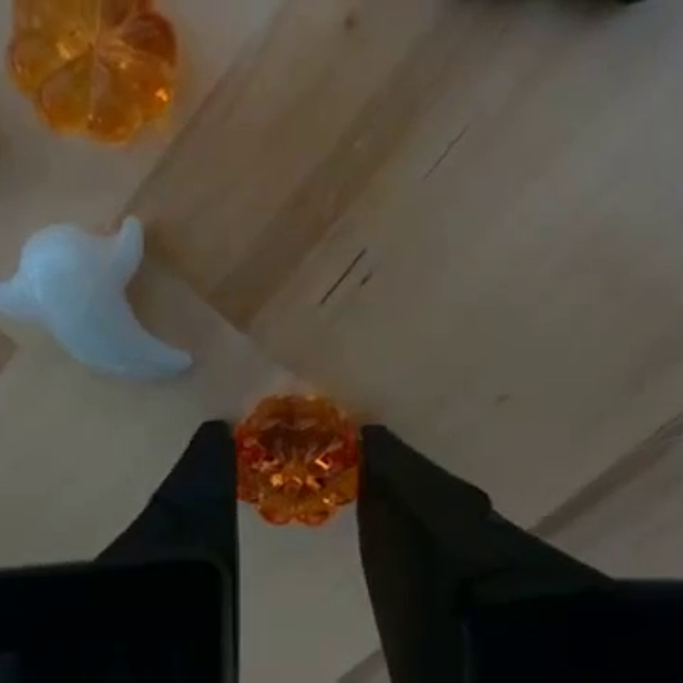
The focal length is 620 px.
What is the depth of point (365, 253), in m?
0.088
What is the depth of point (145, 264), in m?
0.090
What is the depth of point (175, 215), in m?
0.088
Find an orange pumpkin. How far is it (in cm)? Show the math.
Location: (296, 456)
Endpoints: (296, 395), (296, 522)
Size in the image = 522 - 395 = 127 px
Real size ≈ 2.0 cm
Depth = focal length * real size / size in the image = 620 * 2.0 / 127 = 9.8 cm
